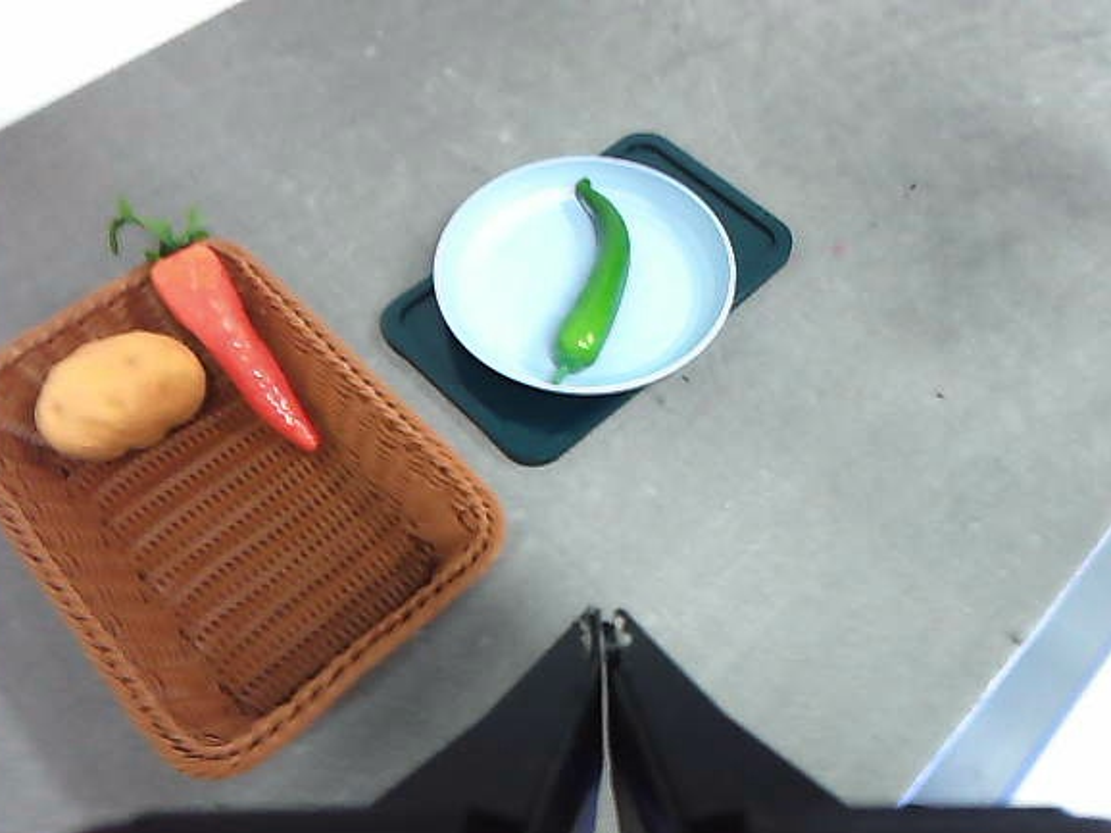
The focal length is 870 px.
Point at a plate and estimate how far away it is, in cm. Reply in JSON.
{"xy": [516, 251], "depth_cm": 62.1}
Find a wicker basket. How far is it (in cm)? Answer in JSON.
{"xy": [233, 576], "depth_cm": 49.2}
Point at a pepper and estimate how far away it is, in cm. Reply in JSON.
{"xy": [592, 316], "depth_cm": 57.1}
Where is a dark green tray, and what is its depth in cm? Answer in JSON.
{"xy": [533, 424], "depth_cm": 55.3}
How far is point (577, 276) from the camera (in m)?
0.611
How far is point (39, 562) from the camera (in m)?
0.445
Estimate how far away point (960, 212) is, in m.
0.650
